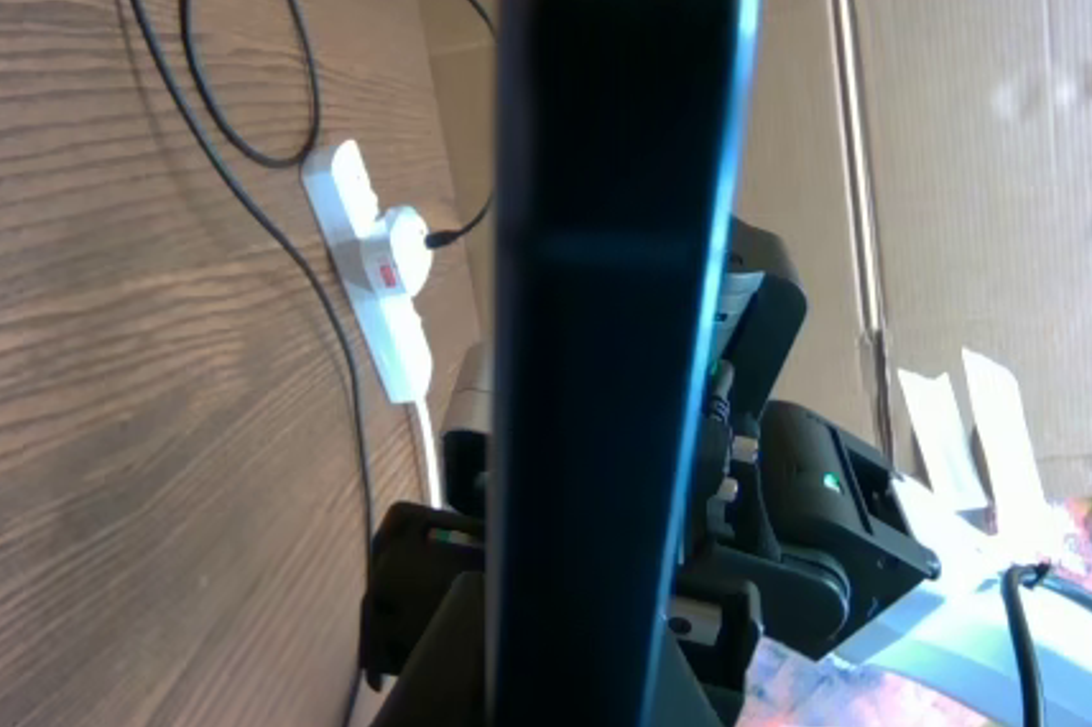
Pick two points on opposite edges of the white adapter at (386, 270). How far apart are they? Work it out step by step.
Actual size ≈ 6.5 cm
Endpoints: (346, 286), (431, 253)
Size in pixels = √((431 − 346)² + (286 − 253)²) = 91 px
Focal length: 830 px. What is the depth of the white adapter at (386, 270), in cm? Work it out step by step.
Distance from the camera = focal length × actual size / size in pixels = 830 × 6.5 / 91 = 59.3 cm
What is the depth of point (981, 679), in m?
0.303
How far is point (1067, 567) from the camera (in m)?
0.952
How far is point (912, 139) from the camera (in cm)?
87.3
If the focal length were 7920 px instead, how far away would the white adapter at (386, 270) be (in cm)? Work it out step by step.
Distance from the camera = focal length × actual size / size in pixels = 7920 × 6.5 / 91 = 565.7 cm
